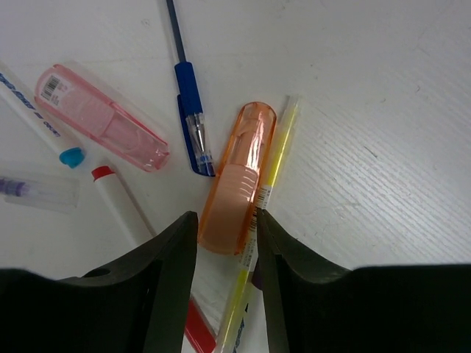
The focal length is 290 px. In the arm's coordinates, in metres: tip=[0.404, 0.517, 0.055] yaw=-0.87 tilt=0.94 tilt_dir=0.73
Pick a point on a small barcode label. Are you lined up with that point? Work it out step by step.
Small barcode label: at (49, 87)
Going straight down, the gripper lands at: (227, 215)
Gap right in the image ≈ -0.098 m
Gap up in the image ≈ 0.072 m
Image right, in the arm's axes = (cos(yaw), sin(yaw)) = (cos(-0.87), sin(-0.87)) = (0.645, -0.764)
Image up, in the arm's axes = (-sin(yaw), cos(yaw)) = (0.764, 0.645)
Move = gap right × image right + gap up × image up = -0.098 × (0.645, -0.764) + 0.072 × (0.764, 0.645) = (-0.008, 0.121) m
Goal = tip + move = (0.404, 0.517) + (-0.008, 0.121) = (0.396, 0.638) m
Distance to move = √((-0.008)² + 0.121²) = 0.121 m
Lined up (within 0.02 m)? 0.121 ≥ 0.02, so no
